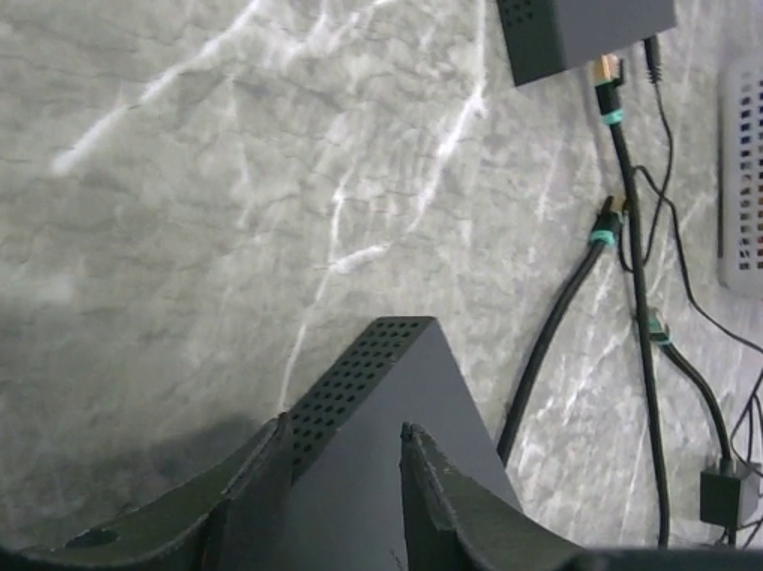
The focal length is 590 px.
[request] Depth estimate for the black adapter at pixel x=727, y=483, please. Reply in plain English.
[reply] The distance between the lens and the black adapter at pixel x=727, y=483 is 18.8 in.
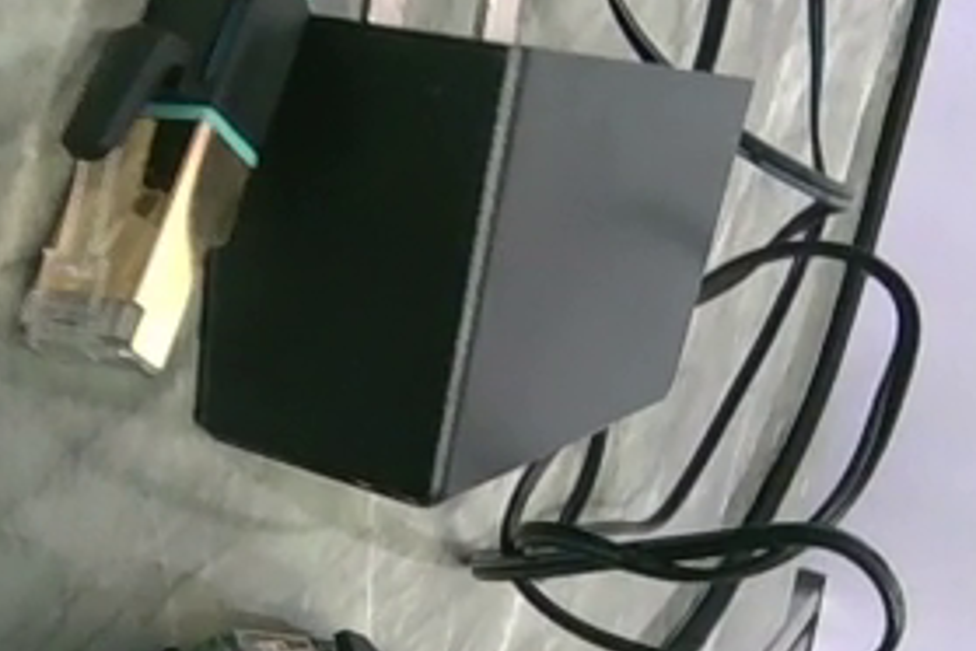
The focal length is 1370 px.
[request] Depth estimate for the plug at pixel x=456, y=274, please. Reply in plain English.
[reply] The distance between the lens and the plug at pixel x=456, y=274 is 4.9 in.
